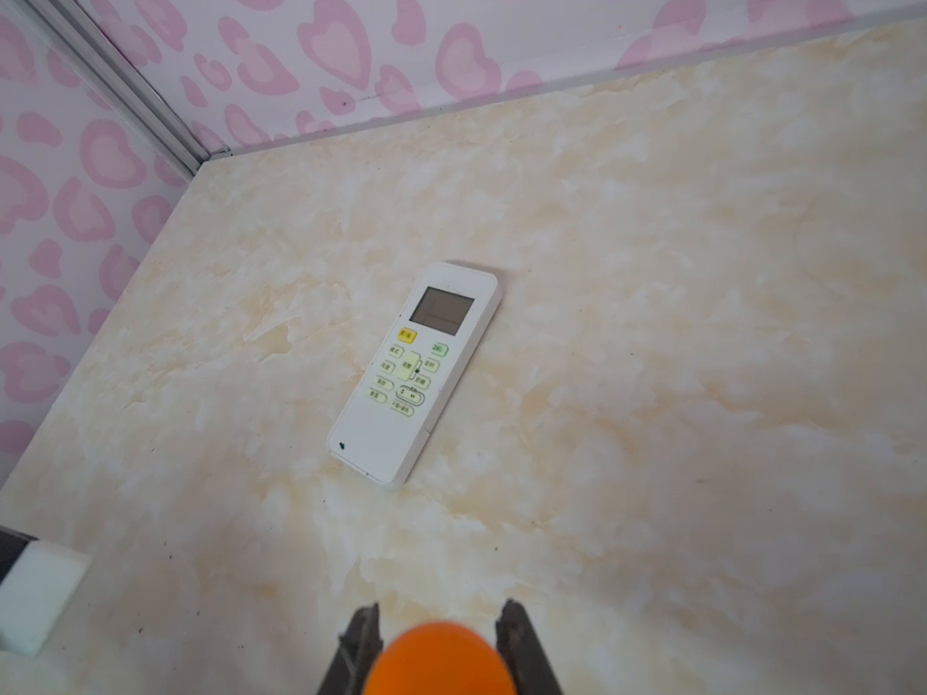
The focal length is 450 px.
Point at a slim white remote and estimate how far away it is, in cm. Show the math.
Location: (399, 398)
Opposite edges: (359, 471), (469, 268)
Span in the image = sqrt((469 - 359)**2 + (471 - 268)**2) = 231 px
Physical span ~ 13.0 cm
Distance = focal length * physical span / span in the image = 450 * 13.0 / 231 = 25.3 cm
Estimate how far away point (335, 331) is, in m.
0.32
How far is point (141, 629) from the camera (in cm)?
27.8
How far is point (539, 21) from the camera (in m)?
0.34
